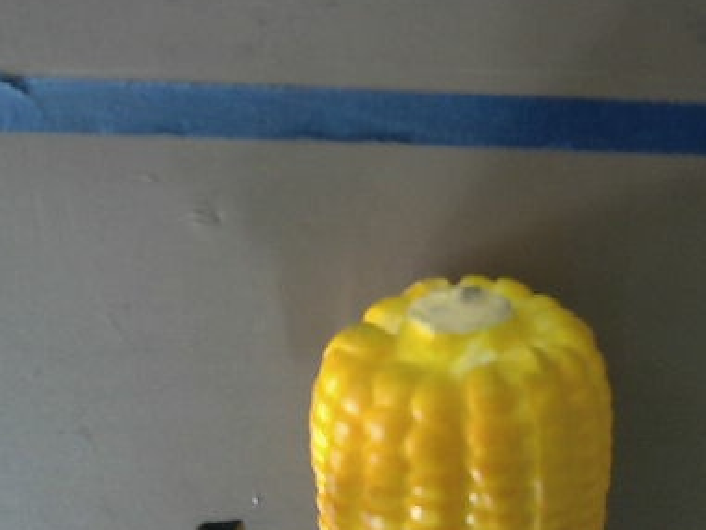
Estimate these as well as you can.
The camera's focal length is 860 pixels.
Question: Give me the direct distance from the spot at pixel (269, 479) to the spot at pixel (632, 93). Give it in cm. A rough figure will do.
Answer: ~11 centimetres

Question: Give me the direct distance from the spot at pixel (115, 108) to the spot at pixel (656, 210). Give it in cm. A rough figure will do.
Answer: ~10 centimetres

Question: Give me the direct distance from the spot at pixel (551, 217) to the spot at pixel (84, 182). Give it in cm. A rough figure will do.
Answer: ~9 centimetres

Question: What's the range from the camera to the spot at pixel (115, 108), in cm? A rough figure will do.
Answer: ~15 centimetres

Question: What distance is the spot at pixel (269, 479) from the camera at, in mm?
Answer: ~188 millimetres

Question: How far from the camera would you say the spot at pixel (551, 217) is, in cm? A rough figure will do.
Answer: ~16 centimetres

